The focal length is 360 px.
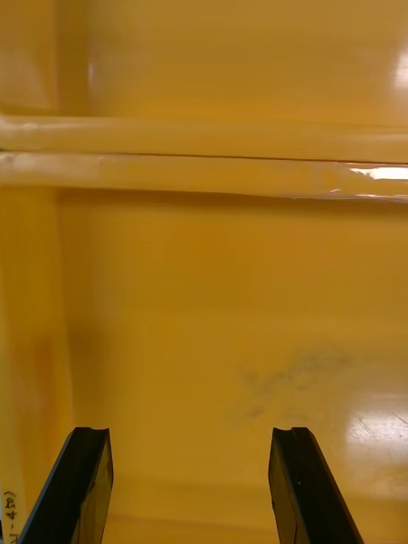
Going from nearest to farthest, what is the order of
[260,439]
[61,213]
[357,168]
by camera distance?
[357,168]
[61,213]
[260,439]

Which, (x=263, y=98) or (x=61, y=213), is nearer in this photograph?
(x=263, y=98)

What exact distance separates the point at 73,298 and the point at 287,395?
16.6cm

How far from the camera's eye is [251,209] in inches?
8.87

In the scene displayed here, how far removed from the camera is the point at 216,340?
250mm

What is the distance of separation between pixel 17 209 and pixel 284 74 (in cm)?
16.7

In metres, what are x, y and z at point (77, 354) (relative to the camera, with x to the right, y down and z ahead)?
(-0.092, 0.060, 0.256)

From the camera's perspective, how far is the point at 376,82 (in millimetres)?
204

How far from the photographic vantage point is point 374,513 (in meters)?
0.285

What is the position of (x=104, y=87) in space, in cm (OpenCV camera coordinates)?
(-6.0, -11.0, 20.8)

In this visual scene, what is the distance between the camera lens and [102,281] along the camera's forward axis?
0.241 meters

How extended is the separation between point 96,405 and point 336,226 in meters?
0.213

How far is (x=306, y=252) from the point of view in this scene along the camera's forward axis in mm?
231

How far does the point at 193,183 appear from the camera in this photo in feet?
0.522

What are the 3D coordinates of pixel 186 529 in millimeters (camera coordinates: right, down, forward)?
(-14, 209, 290)

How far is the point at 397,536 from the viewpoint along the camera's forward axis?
0.290 m

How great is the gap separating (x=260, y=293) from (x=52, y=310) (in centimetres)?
14.0

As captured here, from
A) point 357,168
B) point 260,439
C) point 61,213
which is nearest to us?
point 357,168

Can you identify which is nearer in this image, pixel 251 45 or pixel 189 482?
pixel 251 45

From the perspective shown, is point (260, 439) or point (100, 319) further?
point (260, 439)

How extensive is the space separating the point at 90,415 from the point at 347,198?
0.234m

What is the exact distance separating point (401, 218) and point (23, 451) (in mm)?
267

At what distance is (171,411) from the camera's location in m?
0.266
